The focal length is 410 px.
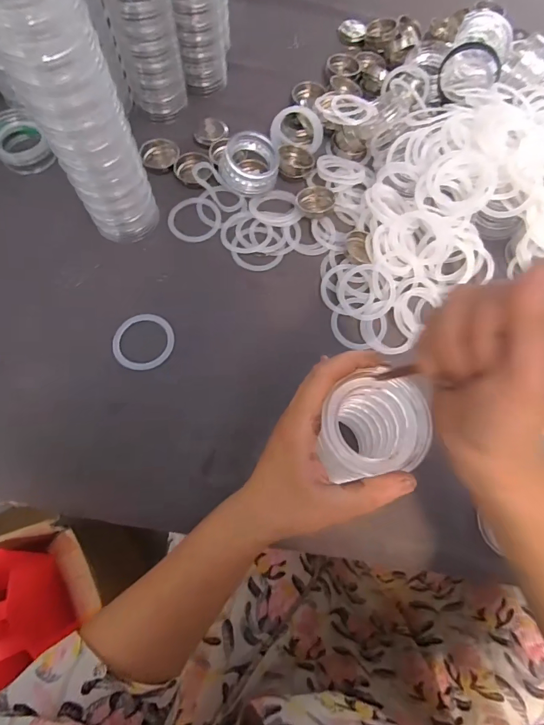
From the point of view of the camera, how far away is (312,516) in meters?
0.244

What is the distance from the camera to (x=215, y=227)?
0.457m

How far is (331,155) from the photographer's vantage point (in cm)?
49.4

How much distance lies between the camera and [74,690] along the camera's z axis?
26.9 centimetres

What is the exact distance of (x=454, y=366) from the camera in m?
0.184

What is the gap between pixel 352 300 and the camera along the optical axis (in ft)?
1.415

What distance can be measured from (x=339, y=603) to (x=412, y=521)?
0.211 m

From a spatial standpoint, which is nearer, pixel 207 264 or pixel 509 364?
pixel 509 364

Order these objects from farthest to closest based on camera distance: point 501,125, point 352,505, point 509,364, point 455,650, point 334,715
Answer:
point 455,650, point 501,125, point 334,715, point 352,505, point 509,364

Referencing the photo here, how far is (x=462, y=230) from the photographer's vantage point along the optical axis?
41.5 cm

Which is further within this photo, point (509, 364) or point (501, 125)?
point (501, 125)

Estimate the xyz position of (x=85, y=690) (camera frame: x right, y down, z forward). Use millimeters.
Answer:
(-113, 198, 267)

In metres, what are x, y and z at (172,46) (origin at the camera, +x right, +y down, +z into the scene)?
(-0.112, -0.359, 0.440)

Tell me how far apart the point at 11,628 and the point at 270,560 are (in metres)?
0.491

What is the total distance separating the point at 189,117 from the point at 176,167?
139mm

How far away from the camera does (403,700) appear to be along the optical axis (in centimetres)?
41.2

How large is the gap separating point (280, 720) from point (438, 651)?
248mm

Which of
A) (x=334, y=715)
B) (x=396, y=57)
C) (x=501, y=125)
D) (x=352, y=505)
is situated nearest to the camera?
(x=352, y=505)

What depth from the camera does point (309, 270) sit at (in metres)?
0.445

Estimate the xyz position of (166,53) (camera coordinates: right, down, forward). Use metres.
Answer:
(-0.120, -0.354, 0.445)

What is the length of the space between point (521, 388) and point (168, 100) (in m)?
0.532

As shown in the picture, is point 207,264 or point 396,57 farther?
point 396,57

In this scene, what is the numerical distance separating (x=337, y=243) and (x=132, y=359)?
25.3 cm
